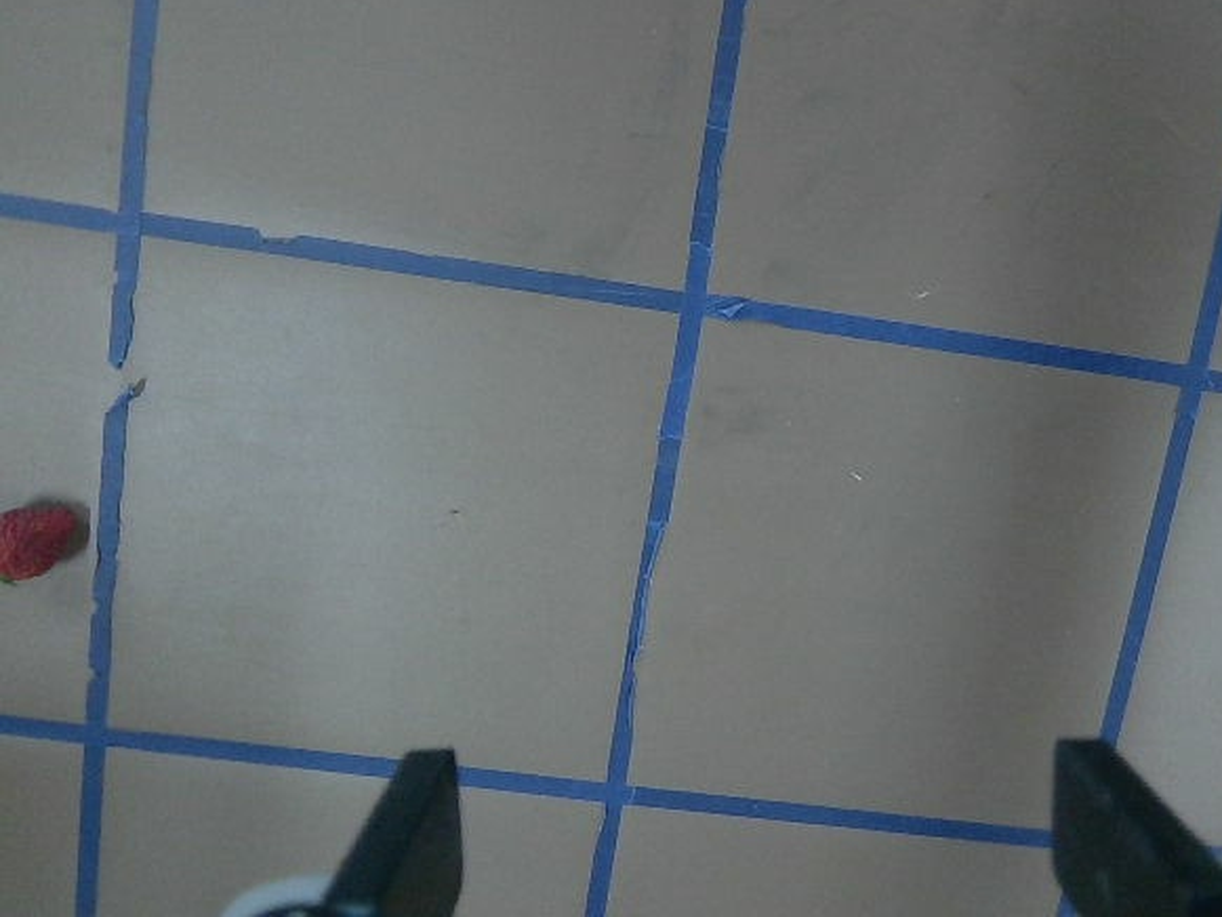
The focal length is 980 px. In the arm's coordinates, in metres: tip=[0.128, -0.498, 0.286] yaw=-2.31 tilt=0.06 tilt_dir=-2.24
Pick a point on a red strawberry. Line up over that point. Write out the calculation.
Red strawberry: at (34, 533)
Going straight down, the gripper lands at: (669, 479)
Offset right in the image ≈ -0.273 m
Offset up in the image ≈ -0.012 m
Image right, in the arm's axes = (cos(yaw), sin(yaw)) = (cos(-2.31), sin(-2.31)) = (-0.674, -0.739)
Image up, in the arm's axes = (-sin(yaw), cos(yaw)) = (0.739, -0.674)
Move = offset right * image right + offset up * image up = -0.273 * (-0.674, -0.739) + (-0.012) * (0.739, -0.674) = (0.175, 0.210) m
Target = tip + move = (0.128, -0.498) + (0.175, 0.210) = (0.303, -0.288) m
Length of the move = sqrt(0.175^2 + 0.210^2) = 0.273 m
Lined up already (within 0.02 m)? 0.273 >= 0.02, so no
